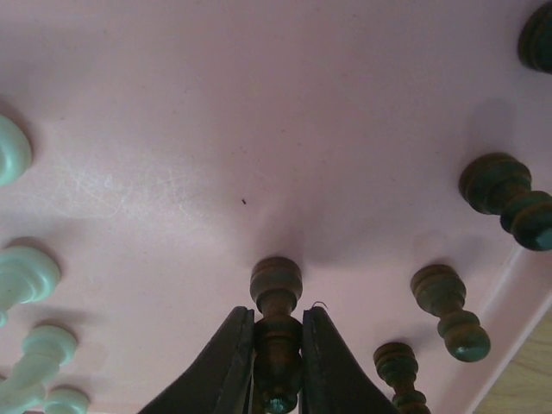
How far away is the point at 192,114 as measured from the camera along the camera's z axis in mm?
85

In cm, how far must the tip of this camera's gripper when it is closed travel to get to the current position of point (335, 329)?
2.3

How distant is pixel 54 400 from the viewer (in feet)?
0.461

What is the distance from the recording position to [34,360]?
11.5 cm

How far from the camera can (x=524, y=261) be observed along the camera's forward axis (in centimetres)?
10.5

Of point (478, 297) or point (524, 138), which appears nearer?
point (524, 138)

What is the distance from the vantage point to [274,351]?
0.270 feet

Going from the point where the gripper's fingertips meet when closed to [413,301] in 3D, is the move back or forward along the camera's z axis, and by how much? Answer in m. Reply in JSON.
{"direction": "forward", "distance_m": 0.021}

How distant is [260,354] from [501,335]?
86mm

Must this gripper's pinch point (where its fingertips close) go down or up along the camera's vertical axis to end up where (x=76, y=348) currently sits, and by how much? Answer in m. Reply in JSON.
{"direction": "down", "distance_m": 0.021}

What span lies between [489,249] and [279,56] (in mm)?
86

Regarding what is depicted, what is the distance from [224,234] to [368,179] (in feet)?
0.148

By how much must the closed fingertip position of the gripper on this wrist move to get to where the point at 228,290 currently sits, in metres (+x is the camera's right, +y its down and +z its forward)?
(-0.017, -0.006, 0.019)

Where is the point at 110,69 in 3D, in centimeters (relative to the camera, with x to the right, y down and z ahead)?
(-3.9, -3.2, 7.9)

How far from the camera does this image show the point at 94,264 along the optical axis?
4.28 inches

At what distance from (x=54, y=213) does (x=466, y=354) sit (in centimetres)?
12.3

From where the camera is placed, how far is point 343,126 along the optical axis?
86mm

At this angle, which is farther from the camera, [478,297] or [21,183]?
[478,297]

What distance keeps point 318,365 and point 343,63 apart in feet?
0.214

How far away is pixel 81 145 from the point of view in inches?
3.49

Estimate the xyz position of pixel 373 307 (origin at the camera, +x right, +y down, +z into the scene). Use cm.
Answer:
(3.4, 3.5, 11.8)

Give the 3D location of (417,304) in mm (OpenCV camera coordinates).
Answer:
(49, 34, 117)

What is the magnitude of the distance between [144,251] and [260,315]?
0.147 ft

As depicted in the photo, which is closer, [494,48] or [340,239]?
[494,48]

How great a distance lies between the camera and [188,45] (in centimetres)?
7.7
